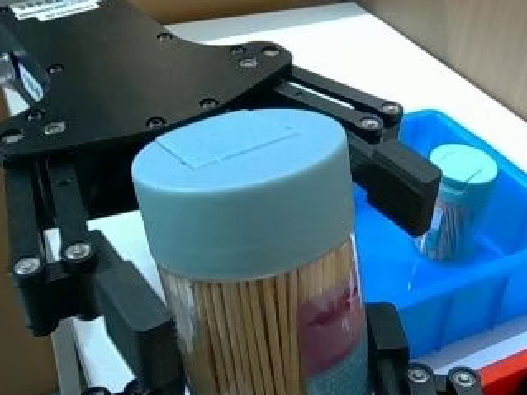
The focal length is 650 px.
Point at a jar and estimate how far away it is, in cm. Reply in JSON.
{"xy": [250, 280], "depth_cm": 12.5}
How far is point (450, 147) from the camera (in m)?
0.48
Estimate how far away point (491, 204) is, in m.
0.50
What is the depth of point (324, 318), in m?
0.13
